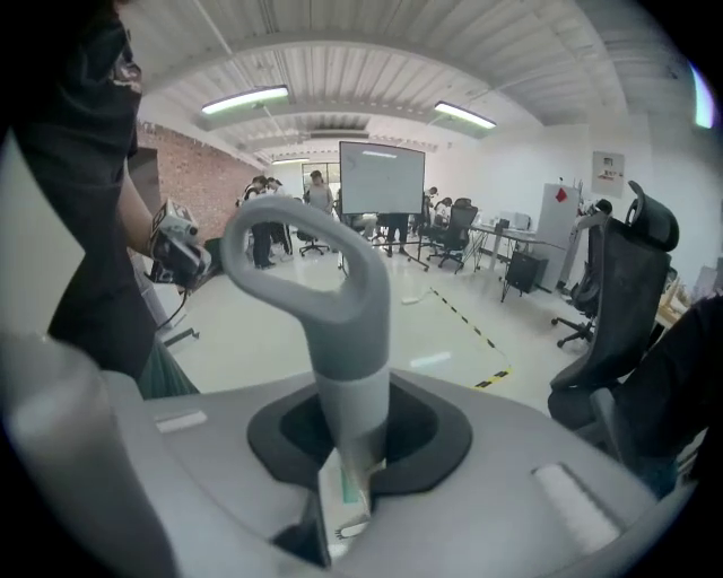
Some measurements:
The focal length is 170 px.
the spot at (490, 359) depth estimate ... 39.8 in
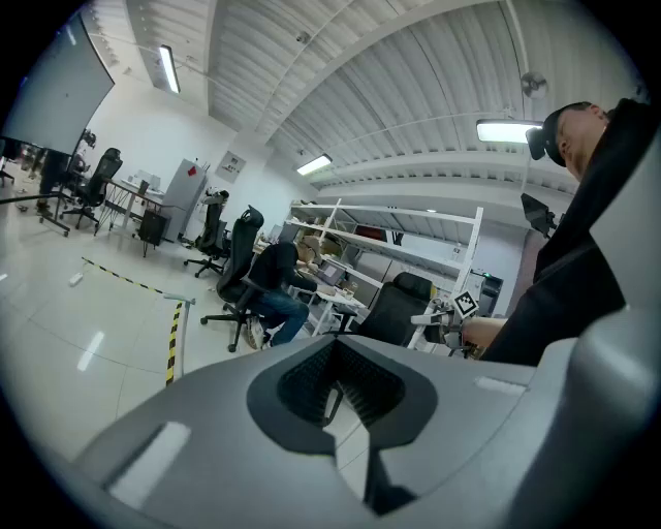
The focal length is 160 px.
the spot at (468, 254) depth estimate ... 40.8 in
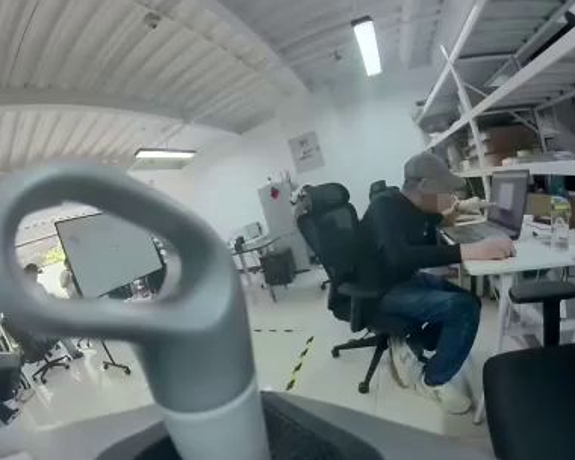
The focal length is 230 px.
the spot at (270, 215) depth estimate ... 147.9 in
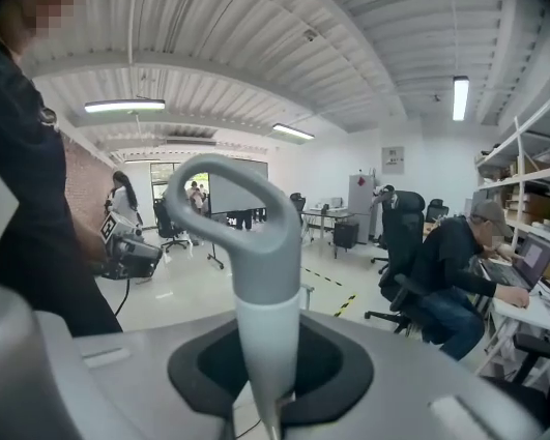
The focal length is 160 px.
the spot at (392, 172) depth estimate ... 112.3 in
